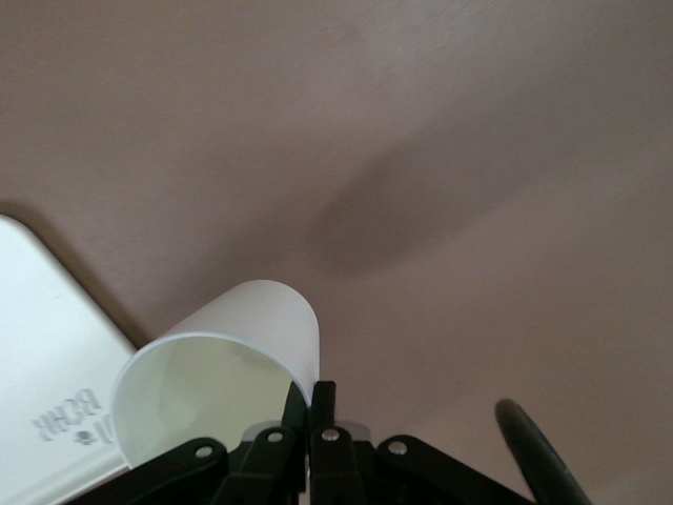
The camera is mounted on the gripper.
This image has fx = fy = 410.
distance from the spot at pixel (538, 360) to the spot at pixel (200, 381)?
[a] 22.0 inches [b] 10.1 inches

[b] 10.1 inches

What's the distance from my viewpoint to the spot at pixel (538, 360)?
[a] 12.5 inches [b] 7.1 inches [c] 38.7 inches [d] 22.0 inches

[a] 12.5 inches

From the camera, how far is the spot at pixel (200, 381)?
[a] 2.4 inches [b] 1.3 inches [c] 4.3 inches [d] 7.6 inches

[d] 7.6 inches

